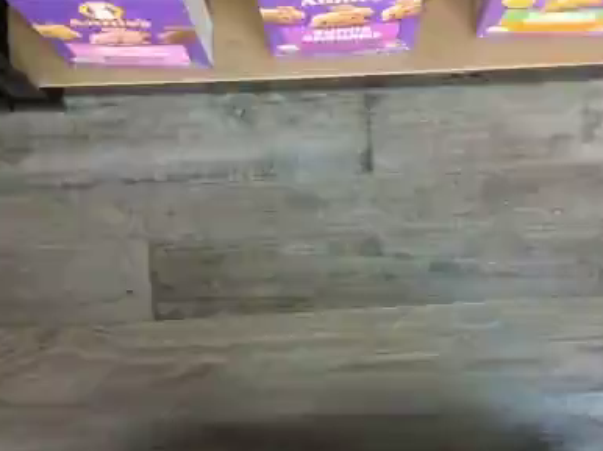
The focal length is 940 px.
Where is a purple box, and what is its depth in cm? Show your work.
Location: (319, 11)
Edge pixels: (261, 12), (419, 12)
Size in pixels = 419 - 261 = 158 px
True size ~ 14.5 cm
Depth = focal length * true size / size in pixels = 940 * 14.5 / 158 = 86.3 cm
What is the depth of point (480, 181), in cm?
98.1
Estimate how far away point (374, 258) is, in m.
0.988
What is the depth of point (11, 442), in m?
1.011
